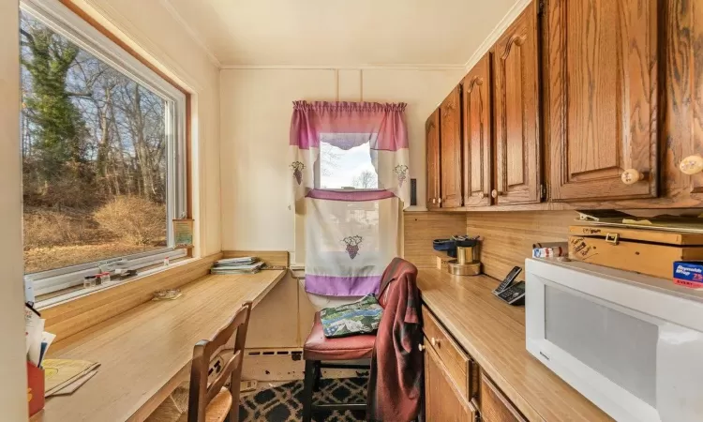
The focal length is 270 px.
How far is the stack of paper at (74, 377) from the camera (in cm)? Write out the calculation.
Edge pixels: (42, 365), (100, 365)
Actual size ≈ 16.4 cm
Size in the image = 100 - 42 = 58 px
Depth = focal length * actual size / size in the image = 270 * 16.4 / 58 = 76.3 cm
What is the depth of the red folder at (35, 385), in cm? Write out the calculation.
Edge pixels: (30, 361), (31, 417)
Actual size ≈ 12.7 cm
Size in the image = sqrt((31 - 30)^2 + (417 - 361)^2) = 56 px
Depth = focal length * actual size / size in the image = 270 * 12.7 / 56 = 61.2 cm
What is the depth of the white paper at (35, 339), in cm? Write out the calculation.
Edge pixels: (35, 310), (34, 364)
Actual size ≈ 12.4 cm
Size in the image = sqrt((35 - 34)^2 + (364 - 310)^2) = 54 px
Depth = focal length * actual size / size in the image = 270 * 12.4 / 54 = 62.0 cm
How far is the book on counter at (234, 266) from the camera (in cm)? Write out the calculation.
Edge pixels: (212, 265), (265, 264)
Actual size ≈ 39.2 cm
Size in the image = sqrt((265 - 212)^2 + (265 - 264)^2) = 53 px
Depth = focal length * actual size / size in the image = 270 * 39.2 / 53 = 199.7 cm
